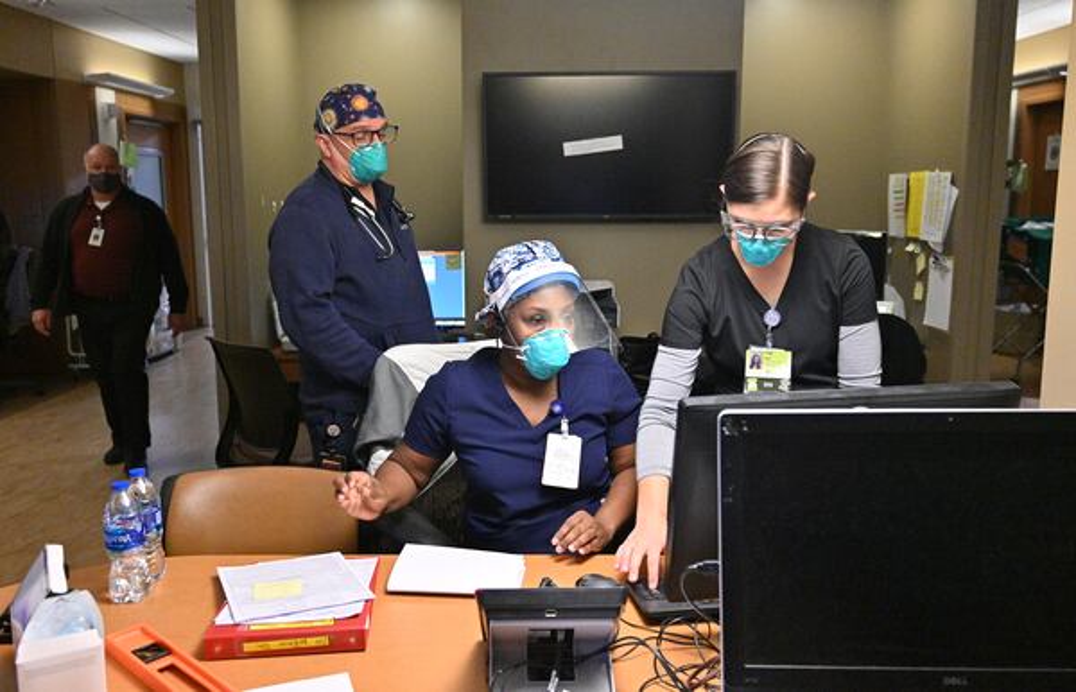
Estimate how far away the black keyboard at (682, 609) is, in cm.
150.6
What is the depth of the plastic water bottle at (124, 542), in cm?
162.2
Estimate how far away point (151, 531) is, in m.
1.694
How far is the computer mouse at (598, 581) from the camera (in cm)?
151.5
